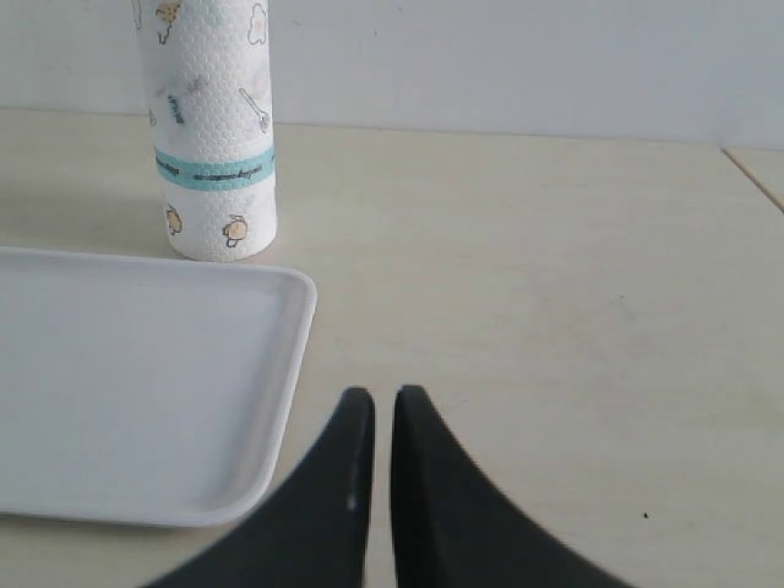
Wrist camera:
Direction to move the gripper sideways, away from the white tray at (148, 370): right.
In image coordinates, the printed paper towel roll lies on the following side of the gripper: left.
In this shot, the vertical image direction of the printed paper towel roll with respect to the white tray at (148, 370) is up.
